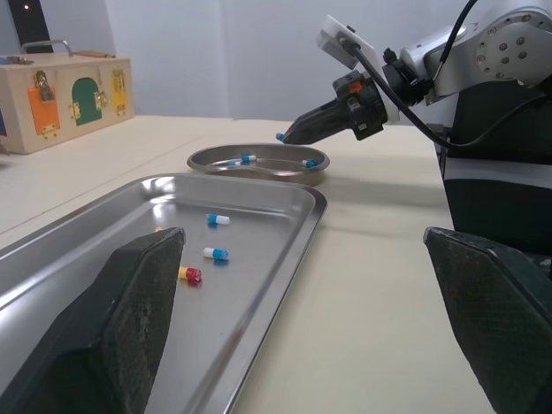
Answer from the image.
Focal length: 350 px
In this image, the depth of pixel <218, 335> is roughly 7.8 in.
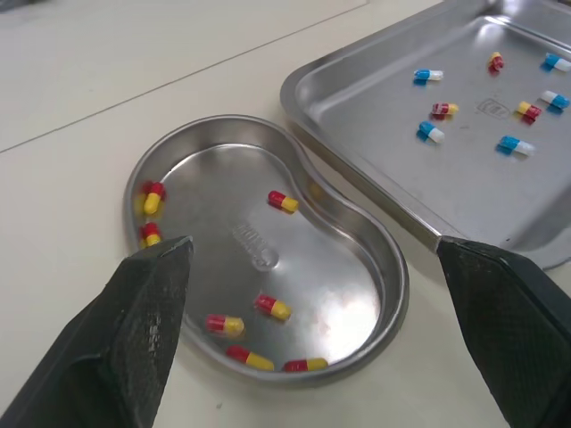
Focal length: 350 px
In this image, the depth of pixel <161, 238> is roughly 7.5 in.
